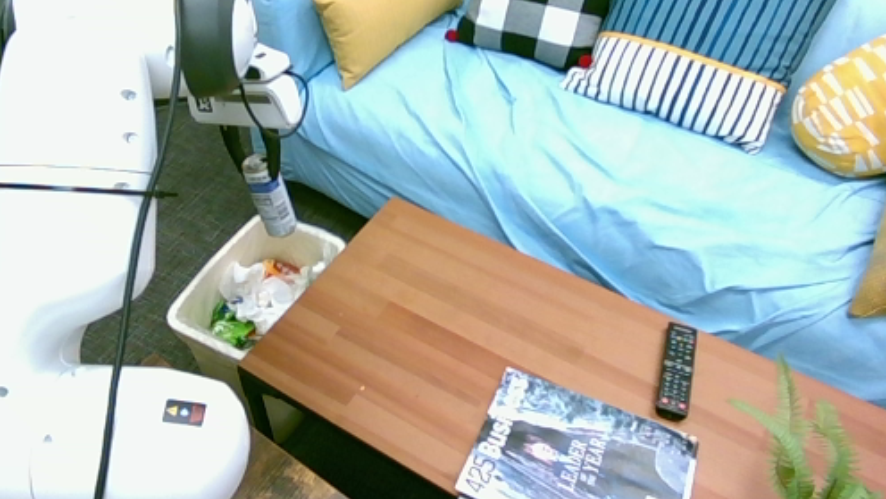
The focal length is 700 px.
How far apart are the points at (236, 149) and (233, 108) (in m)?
0.08
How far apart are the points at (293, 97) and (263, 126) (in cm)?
7.4
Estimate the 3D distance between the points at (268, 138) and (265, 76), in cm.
11.8
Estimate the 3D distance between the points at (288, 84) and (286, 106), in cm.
3.3
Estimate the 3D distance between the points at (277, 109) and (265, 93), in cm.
3.0
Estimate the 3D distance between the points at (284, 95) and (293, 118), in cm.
3.9
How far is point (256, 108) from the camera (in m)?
1.06
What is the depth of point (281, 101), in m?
1.03
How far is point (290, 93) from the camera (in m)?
1.04
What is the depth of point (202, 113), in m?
1.12
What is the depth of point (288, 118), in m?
1.04
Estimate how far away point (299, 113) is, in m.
1.06
